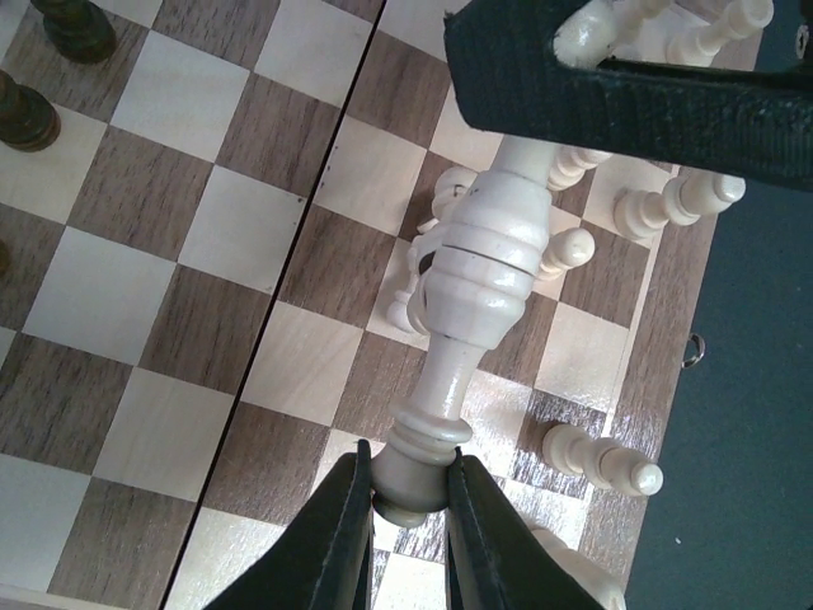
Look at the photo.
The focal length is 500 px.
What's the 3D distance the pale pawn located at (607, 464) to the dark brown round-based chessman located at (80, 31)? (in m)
0.180 m
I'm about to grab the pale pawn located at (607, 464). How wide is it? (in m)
0.014 m
